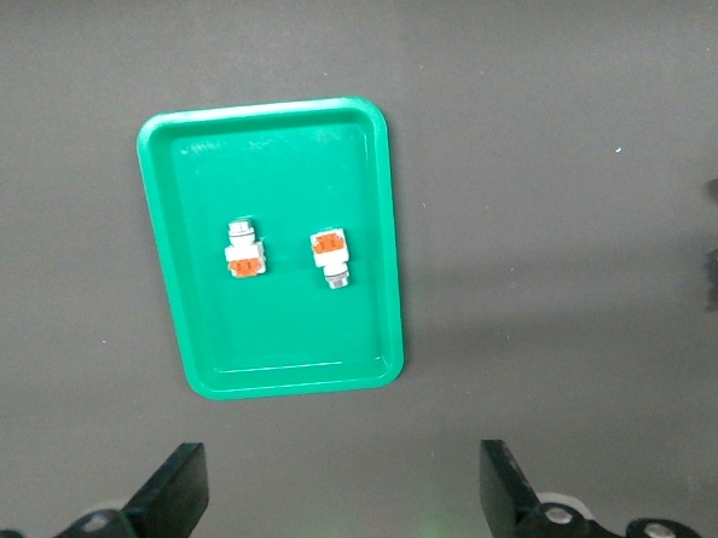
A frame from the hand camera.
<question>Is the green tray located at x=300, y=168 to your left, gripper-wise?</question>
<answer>yep</answer>
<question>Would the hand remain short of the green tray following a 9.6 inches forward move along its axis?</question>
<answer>yep</answer>
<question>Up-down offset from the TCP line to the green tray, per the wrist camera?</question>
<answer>up: 6.8 inches</answer>
